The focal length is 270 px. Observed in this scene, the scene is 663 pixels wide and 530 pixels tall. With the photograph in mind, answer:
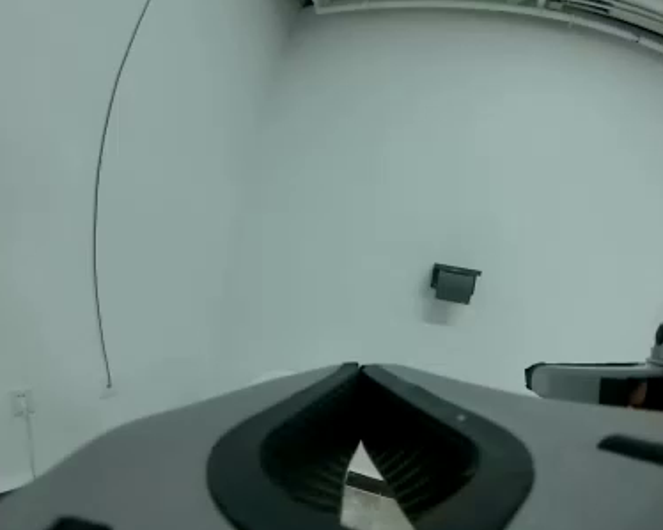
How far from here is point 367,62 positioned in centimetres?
119.5

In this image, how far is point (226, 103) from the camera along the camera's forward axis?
3.719ft

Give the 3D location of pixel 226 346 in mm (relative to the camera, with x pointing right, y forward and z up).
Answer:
(-564, 1389, -439)

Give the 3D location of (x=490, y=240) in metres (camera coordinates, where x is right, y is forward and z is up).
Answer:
(0.632, 0.954, 0.091)

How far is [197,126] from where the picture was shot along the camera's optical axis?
1029 mm

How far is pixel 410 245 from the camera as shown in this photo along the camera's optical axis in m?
1.073

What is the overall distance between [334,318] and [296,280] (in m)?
0.247

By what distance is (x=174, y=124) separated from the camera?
92.3 centimetres

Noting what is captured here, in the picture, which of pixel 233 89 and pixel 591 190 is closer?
pixel 591 190

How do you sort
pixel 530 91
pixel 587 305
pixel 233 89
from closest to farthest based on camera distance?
pixel 587 305
pixel 530 91
pixel 233 89

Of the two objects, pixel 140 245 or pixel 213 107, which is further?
pixel 213 107

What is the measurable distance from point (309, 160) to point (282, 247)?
453 mm

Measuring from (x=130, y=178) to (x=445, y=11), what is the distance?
1.781 metres

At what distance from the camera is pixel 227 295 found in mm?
1400

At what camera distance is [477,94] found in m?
0.982

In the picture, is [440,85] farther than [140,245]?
Yes

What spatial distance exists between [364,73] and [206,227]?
3.701ft

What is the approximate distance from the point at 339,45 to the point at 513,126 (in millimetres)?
1087

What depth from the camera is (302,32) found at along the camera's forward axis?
4.519 feet

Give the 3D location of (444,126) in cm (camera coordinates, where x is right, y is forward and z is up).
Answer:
(50.0, 103.7, 62.0)

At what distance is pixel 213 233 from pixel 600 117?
193.8 centimetres

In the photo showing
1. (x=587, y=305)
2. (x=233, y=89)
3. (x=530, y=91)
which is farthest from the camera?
(x=233, y=89)

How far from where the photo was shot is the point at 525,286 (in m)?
0.895
